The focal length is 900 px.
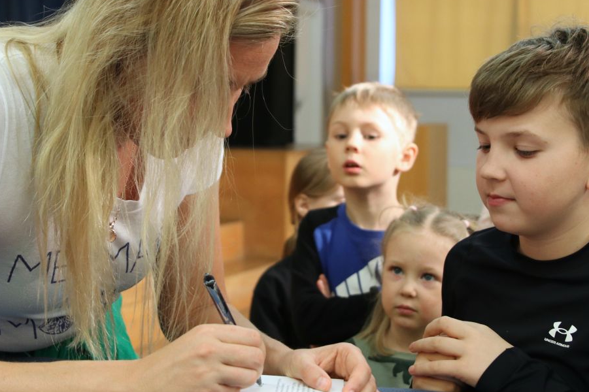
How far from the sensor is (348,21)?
7.40 m

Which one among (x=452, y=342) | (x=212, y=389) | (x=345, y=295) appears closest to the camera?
(x=212, y=389)

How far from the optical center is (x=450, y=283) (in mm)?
1283

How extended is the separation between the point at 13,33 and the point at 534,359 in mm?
789

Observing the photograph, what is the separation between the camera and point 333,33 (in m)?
7.43

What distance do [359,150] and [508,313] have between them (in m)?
1.17

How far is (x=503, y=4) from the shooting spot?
7008 mm

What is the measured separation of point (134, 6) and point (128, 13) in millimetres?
12

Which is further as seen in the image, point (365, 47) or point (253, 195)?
point (365, 47)

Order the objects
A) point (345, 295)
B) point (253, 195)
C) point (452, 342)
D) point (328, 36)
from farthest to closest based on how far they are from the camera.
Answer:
point (328, 36) > point (253, 195) > point (345, 295) > point (452, 342)

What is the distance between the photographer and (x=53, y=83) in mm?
1078

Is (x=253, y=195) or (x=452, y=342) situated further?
(x=253, y=195)

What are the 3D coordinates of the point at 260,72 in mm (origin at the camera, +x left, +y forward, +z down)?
(46, 1209, -166)

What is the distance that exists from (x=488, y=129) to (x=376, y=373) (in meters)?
0.72

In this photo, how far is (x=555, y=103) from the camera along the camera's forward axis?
1.14 metres

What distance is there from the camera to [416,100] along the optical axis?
7280 millimetres

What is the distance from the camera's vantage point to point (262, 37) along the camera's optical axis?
1.14 meters

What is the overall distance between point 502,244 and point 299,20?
0.42 m

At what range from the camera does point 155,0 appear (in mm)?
1061

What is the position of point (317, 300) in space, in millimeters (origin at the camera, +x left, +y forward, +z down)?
(-54, 2115, 245)

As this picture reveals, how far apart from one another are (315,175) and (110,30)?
186cm

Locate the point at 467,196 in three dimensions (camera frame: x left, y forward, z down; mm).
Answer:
(-1355, 7075, 2)
